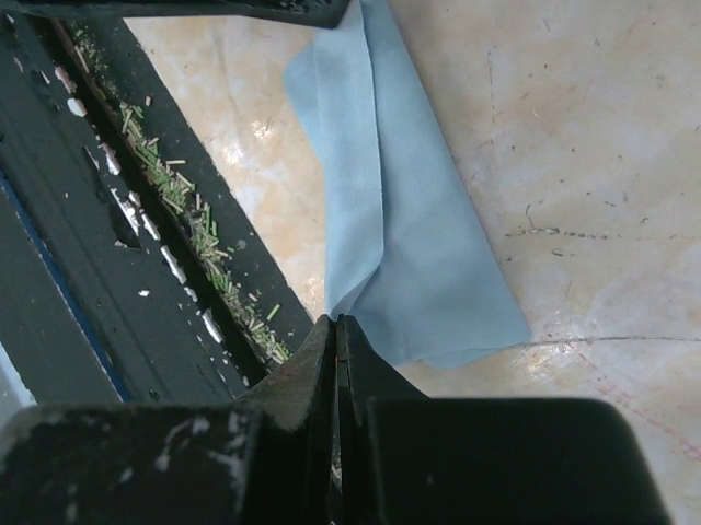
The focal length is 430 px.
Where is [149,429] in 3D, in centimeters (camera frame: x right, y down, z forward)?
(-1.5, 1.2, 3.2)

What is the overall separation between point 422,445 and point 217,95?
184 millimetres

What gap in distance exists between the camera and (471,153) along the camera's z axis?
0.154m

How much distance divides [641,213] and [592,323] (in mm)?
40

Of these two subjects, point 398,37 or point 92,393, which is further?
point 92,393

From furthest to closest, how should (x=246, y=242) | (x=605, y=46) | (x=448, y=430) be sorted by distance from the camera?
(x=246, y=242) > (x=605, y=46) > (x=448, y=430)

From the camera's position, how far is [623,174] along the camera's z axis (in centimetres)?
14.0

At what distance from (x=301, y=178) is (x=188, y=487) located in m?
0.153

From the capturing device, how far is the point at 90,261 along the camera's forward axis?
0.684 ft

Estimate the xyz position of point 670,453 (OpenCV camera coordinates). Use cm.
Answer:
(10.8, 6.3, 14.3)

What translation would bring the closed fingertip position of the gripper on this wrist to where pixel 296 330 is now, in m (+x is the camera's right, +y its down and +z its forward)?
(-0.021, 0.010, 0.050)

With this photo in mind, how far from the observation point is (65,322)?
0.212m

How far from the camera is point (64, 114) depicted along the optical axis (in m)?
0.207

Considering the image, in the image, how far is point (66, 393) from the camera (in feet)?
0.708

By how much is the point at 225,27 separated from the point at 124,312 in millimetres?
137

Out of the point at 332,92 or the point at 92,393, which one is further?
the point at 92,393

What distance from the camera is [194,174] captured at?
0.685ft

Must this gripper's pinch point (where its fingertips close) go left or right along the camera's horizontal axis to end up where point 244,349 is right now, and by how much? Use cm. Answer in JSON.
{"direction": "left", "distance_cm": 4.6}

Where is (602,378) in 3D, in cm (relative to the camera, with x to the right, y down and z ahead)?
(8.7, 3.9, 14.7)

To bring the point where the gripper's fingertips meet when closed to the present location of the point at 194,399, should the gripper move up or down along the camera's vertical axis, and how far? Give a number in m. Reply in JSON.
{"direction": "down", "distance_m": 0.042}

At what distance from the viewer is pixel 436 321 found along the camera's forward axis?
0.524 feet

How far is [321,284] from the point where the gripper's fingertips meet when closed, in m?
0.030

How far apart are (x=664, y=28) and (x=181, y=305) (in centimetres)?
20.8

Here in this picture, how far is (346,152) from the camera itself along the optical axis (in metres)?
0.162

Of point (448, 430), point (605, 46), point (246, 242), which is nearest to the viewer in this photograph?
point (448, 430)

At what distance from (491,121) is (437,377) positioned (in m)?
0.096
